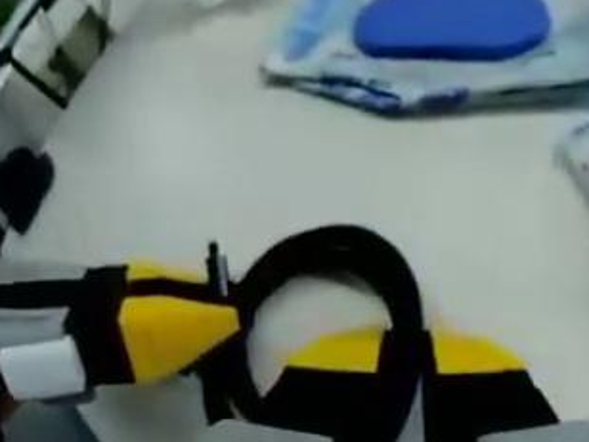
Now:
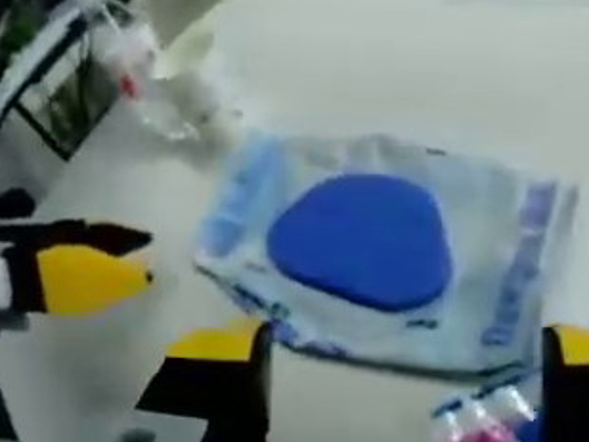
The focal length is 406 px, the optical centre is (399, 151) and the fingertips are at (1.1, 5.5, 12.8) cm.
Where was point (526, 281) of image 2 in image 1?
out of view
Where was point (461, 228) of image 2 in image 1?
out of view
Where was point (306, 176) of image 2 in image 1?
out of view
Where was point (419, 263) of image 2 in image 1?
[519, 16]
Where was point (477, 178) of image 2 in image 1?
out of view
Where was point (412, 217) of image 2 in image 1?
out of view
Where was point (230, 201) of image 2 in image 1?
[304, 12]
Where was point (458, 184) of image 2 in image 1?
out of view
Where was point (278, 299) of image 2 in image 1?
[373, 76]
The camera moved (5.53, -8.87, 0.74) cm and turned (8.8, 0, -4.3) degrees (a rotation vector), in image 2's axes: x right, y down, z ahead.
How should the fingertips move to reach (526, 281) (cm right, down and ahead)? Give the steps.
Match in image 1: out of view, so can't triangulate
Estimated depth ≈ 15.8 cm
Right of the camera ≈ 5.3 cm
Down from the camera ≈ 5.5 cm
From the fingertips = (right, down, depth) − fingertips = (5.3, 5.5, 15.8) − (1.1, 5.5, 12.8) = (4.2, 0.0, 3.0) cm
Between the fingers? no
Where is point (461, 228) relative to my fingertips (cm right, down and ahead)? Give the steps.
Match in image 1: out of view, so can't triangulate
Estimated depth ≈ 19.9 cm
Right of the camera = (x − centre x) × depth / focal length = (461 − 399) × 19.9 / 406 = 3.0 cm
Down from the camera = (y − centre y) × depth / focal length = (228 − 151) × 19.9 / 406 = 3.8 cm
From the fingertips = (right, down, depth) − fingertips = (3.0, 3.8, 19.9) − (1.1, 5.5, 12.8) = (1.9, -1.7, 7.1) cm
Between the fingers? no
